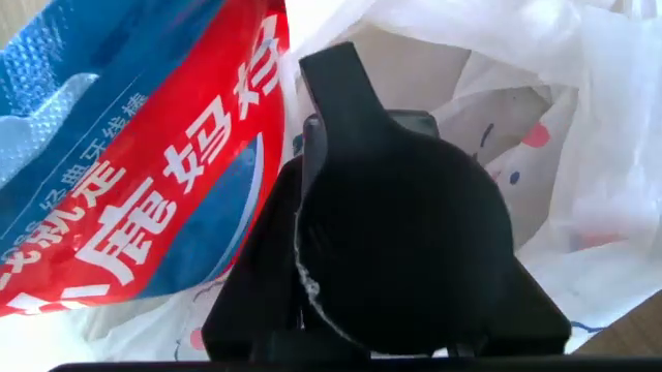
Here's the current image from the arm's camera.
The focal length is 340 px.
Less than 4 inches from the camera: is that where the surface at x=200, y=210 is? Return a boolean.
false
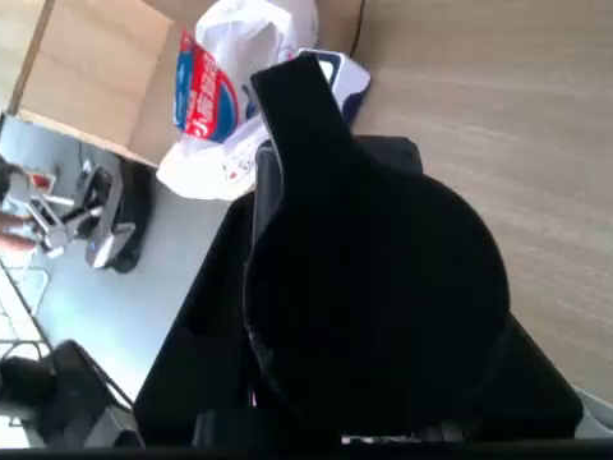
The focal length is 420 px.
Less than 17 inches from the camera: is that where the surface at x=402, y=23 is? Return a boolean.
false
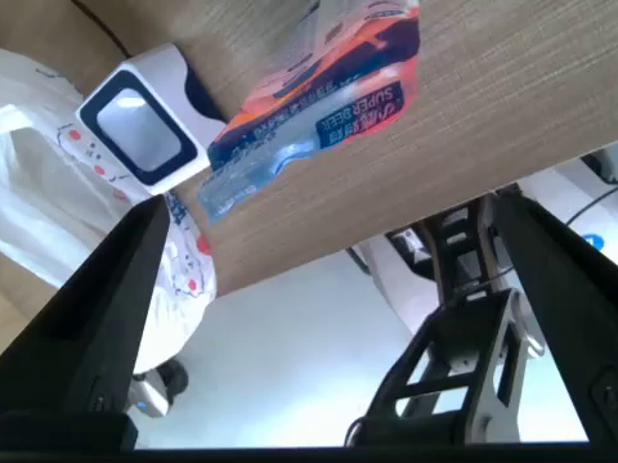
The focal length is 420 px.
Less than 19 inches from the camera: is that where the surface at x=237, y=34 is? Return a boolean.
true
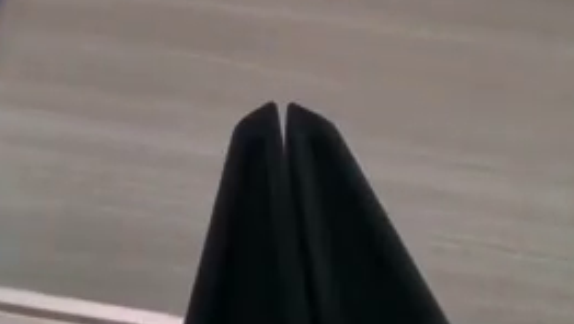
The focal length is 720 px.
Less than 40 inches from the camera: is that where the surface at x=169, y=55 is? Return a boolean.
true
